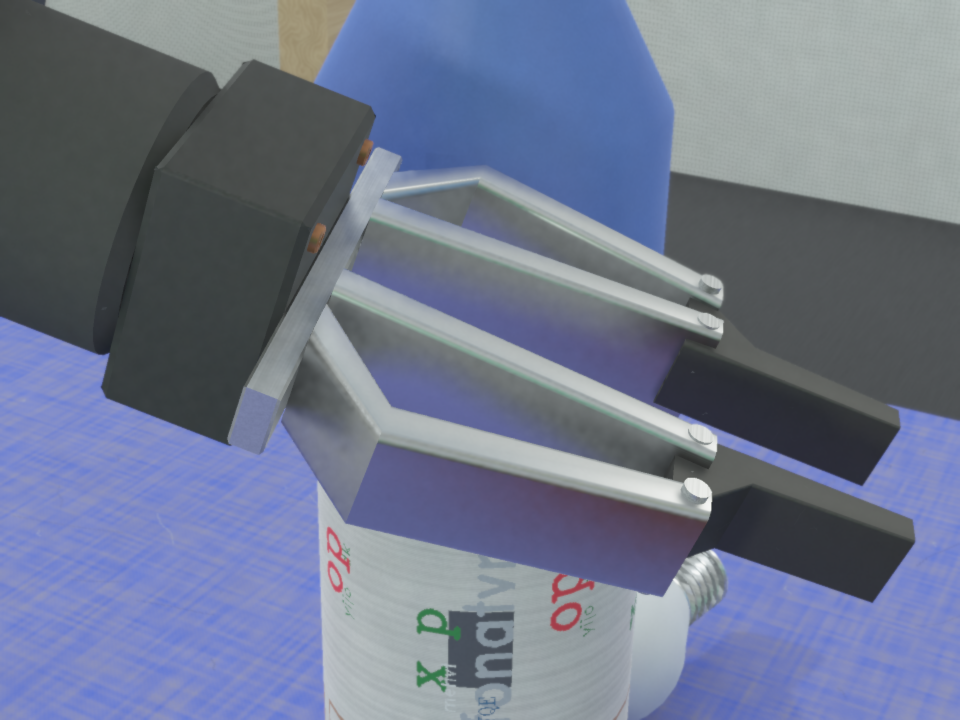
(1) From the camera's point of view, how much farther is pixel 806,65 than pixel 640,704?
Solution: 97.5 inches
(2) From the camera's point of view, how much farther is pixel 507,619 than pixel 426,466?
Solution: 5.6 inches
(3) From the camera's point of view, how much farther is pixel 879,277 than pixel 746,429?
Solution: 93.2 inches
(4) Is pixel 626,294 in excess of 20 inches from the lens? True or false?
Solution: False
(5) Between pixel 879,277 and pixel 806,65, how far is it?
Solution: 21.4 inches
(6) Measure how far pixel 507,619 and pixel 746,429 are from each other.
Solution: 4.2 inches
